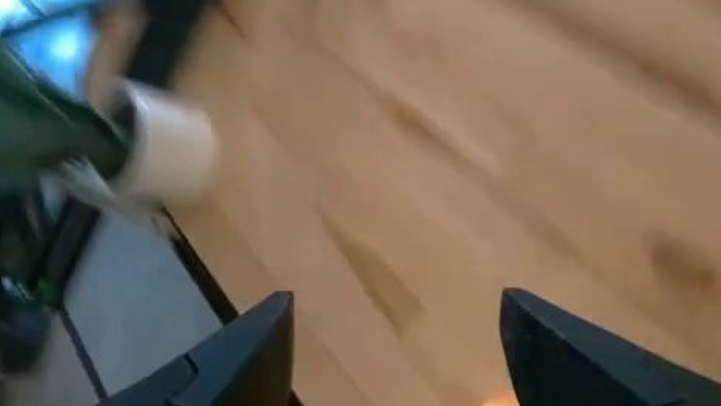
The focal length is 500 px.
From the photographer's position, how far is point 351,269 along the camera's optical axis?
378mm

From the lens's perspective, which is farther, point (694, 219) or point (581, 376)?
point (694, 219)

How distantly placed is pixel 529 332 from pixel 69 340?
2.279 feet

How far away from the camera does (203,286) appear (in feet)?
1.564

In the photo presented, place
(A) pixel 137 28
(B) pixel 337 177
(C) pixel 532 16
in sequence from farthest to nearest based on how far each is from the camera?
(A) pixel 137 28
(B) pixel 337 177
(C) pixel 532 16

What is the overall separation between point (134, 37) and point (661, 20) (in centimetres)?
51.6

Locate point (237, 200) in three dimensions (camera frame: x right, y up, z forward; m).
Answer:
(-0.113, 0.002, 0.460)

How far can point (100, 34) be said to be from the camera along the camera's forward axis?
64.5 cm

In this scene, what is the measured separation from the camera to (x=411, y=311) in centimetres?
34.5

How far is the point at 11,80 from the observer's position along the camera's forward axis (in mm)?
373

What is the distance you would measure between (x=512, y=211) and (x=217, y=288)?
28.5cm

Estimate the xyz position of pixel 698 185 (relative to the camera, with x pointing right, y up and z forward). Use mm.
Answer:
(175, 9, 259)

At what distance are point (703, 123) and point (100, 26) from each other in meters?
0.669

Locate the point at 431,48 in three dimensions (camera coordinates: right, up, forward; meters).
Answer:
(0.050, 0.110, 0.360)

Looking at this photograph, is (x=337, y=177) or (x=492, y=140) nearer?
(x=492, y=140)

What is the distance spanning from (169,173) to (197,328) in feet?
0.496

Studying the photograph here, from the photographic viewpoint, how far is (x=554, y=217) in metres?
0.298

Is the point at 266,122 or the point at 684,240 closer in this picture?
the point at 684,240

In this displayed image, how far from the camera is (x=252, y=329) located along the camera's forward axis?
8.3 cm

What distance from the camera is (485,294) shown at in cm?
31.6

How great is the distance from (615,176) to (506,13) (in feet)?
0.423

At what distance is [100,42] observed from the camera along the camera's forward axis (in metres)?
0.643

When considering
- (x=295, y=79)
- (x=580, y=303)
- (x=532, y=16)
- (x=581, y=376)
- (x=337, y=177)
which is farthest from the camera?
(x=295, y=79)
